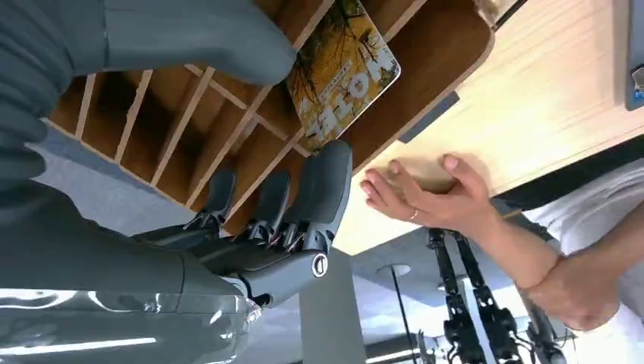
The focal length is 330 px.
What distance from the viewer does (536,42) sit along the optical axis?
0.869 feet

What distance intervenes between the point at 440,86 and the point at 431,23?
1.44 inches

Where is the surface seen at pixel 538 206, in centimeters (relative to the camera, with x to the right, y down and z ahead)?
(50.8, 5.3, 76.8)

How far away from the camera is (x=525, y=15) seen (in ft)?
0.799

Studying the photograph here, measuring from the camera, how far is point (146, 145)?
0.215 m

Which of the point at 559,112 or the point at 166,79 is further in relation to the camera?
the point at 559,112

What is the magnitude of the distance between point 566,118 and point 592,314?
0.837ft

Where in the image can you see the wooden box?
[425, 91]

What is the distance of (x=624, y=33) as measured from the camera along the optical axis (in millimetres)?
271

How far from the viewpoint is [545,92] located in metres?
0.315

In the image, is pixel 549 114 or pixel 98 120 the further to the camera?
pixel 549 114

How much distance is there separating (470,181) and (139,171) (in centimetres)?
33.1

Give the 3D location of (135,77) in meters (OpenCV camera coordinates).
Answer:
(-0.124, -0.071, 0.216)

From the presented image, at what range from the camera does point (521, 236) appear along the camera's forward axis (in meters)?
0.398

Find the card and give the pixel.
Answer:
(343,72)

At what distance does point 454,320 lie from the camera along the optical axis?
6.432 ft

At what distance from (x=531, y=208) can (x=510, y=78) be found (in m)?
0.603

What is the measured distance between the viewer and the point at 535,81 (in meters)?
0.302

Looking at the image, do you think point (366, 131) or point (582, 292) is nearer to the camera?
point (366, 131)
